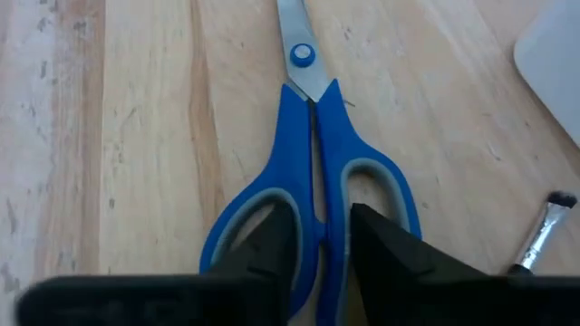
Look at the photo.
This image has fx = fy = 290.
distance camera to the blue scissors located at x=313, y=182: 100 mm
viewer distance to the spot at x=375, y=103: 106 mm
camera range to the spot at x=507, y=61: 115 mm
the spot at x=426, y=186 range from camera: 97 mm
dist the blue scissors located at x=313, y=182 to the spot at x=98, y=16: 104 mm
the spot at x=359, y=200 camera distance: 99 mm
the spot at x=98, y=16 distance to camera: 112 mm
